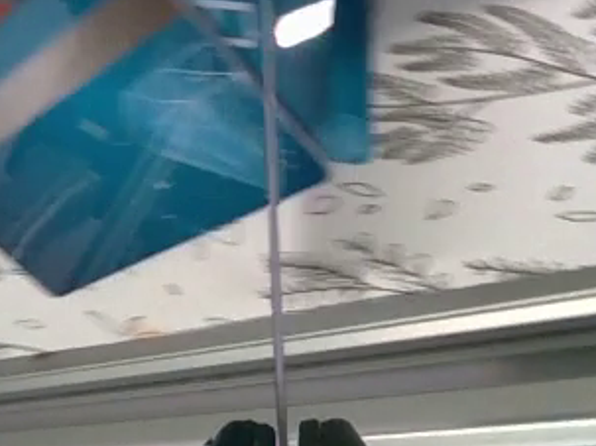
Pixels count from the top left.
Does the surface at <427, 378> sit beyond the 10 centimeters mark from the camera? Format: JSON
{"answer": true}
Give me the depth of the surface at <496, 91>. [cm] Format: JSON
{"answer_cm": 12.6}
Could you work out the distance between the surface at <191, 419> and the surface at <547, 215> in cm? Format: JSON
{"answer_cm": 11.7}
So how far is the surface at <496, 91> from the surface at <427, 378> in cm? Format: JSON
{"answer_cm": 7.5}
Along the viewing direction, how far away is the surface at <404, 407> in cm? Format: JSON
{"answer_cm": 18.8}
